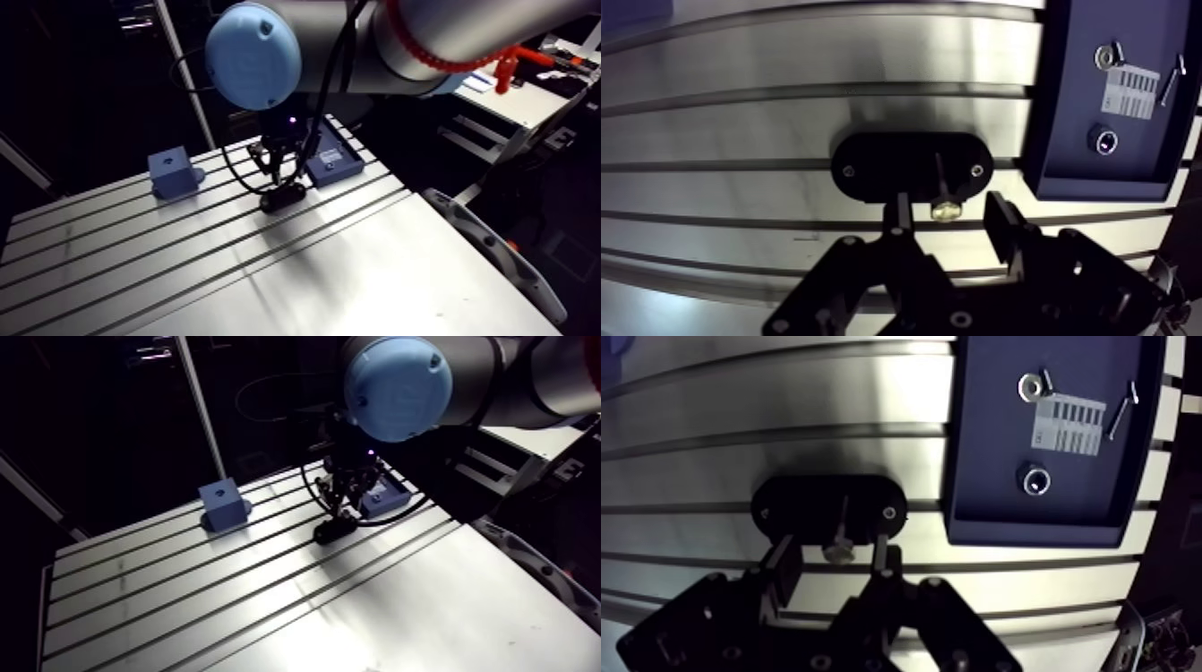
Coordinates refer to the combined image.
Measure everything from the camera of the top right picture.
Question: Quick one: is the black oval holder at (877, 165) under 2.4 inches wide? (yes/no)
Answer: Yes.

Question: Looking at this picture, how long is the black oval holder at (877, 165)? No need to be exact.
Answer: Around 4 inches.

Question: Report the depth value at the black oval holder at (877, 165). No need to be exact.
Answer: Around 8 inches.

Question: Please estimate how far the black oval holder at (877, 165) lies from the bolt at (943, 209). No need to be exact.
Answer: Around 2 inches.

